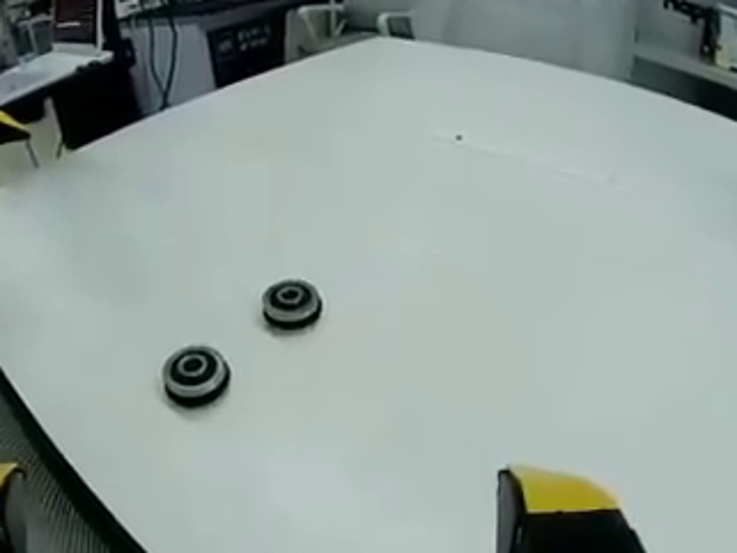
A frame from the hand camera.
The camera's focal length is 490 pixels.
Is the surface at (65, 278) less than 18 cm from the camera? Write 1 for yes and 0 for no. 0
Tell me the distance from the viewpoint to the surface at (547, 127). The z-distance from the camera to the surface at (547, 127) is 69.6 cm.
What depth would a depth sensor at the camera report for the surface at (299, 290)? In camera coordinates, the surface at (299, 290) has a depth of 35.7 cm.
What's the z-distance of the surface at (226, 239) from the camera? The range from the camera to the surface at (226, 239) is 44.2 cm.
Can you tell how much farther the camera is from the surface at (398, 56) than from the surface at (375, 404)? Depth-wise, the surface at (398, 56) exceeds the surface at (375, 404) by 74.3 cm.
What is the distance between the camera and the surface at (453, 51)? From the viewpoint of this photo, the surface at (453, 51) is 109.5 cm away.
